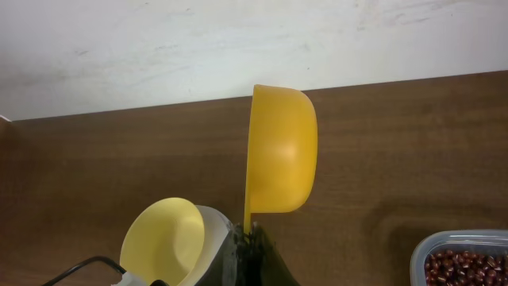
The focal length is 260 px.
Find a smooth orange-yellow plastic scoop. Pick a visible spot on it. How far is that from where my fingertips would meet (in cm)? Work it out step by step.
Where the fingertips would meet: at (251, 237), depth: about 9.5 cm
Smooth orange-yellow plastic scoop: at (282, 130), depth: about 9.9 cm
Forward = object depth - fingertip depth = 9.9 - 9.5 = 0.4 cm
Right of the fingertips: about 1.2 cm
Down from the fingertips: about -3.9 cm
Distance = sqrt(forward^2 + right^2 + down^2) = sqrt(0.4^2 + 1.2^2 + (-3.9)^2) = 4.1 cm
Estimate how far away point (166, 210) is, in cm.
36.3
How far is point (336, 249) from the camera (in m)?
0.335
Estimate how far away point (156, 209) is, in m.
0.358
